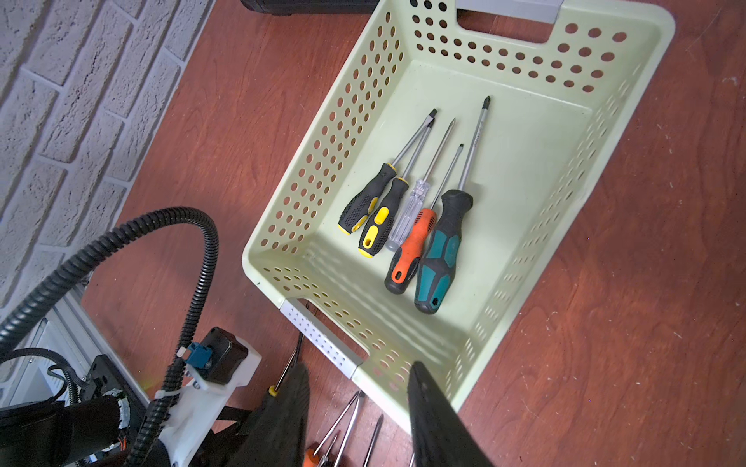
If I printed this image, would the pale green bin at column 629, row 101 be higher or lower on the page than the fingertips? higher
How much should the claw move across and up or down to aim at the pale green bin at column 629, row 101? right 16.1 cm / up 8.2 cm
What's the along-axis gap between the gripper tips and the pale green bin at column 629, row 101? approx. 11.3 cm
